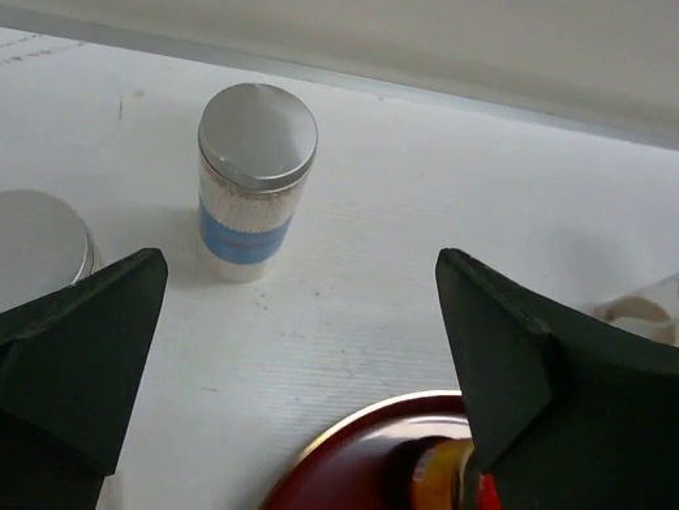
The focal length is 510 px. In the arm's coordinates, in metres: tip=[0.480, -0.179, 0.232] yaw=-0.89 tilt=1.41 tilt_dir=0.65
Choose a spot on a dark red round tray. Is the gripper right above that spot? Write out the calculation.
Dark red round tray: at (334, 474)
Spot straight below the gripper: (235, 391)
Error right in the image ~ 0.065 m
Error up in the image ~ -0.047 m
Image right, in the arm's axes = (cos(yaw), sin(yaw)) = (cos(-0.89), sin(-0.89)) = (0.629, -0.777)
Image up, in the arm's axes = (-sin(yaw), cos(yaw)) = (0.777, 0.629)
Move = error right * image right + error up * image up = 0.065 * (0.629, -0.777) + (-0.047) * (0.777, 0.629) = (0.004, -0.080) m
New position = tip + move = (0.480, -0.179) + (0.004, -0.080) = (0.484, -0.259) m
Distance to move = sqrt(0.004**2 + (-0.080)**2) = 0.080 m
Lined up (within 0.02 m)? 0.080 >= 0.02, so no
